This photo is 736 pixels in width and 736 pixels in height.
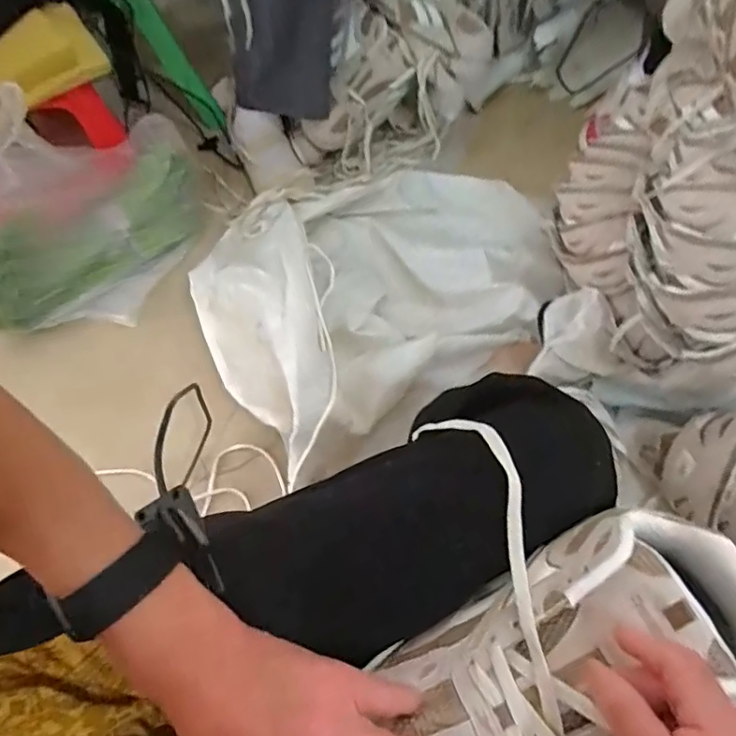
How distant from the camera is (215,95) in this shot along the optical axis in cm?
96.8

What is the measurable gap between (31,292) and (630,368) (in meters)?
0.847

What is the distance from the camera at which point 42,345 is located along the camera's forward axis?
32.00 inches

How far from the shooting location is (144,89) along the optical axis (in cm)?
105.9

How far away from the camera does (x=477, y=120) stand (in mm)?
1096

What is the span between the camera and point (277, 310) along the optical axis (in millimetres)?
747

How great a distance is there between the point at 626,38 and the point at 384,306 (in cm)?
83.6

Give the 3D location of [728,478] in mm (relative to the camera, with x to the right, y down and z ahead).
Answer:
(389, 120, 601)

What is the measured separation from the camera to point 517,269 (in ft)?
2.736

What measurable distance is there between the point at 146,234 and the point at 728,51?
0.772m

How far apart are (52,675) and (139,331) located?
622 mm

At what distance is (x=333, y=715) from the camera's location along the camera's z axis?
0.836 ft

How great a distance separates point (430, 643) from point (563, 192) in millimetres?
654

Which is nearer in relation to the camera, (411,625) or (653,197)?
(411,625)

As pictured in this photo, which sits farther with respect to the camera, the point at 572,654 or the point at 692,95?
the point at 692,95

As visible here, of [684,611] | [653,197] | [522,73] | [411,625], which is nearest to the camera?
[684,611]

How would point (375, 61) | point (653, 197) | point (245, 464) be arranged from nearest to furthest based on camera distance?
point (653, 197) < point (245, 464) < point (375, 61)

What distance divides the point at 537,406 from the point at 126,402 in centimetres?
59.1

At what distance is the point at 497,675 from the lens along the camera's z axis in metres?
0.291

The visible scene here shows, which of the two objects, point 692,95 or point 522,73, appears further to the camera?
point 522,73

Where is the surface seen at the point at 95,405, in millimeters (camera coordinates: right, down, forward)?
(-372, 52, 758)

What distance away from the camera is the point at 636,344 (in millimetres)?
731

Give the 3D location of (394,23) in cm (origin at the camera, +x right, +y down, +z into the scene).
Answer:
(3.9, -49.7, 80.4)
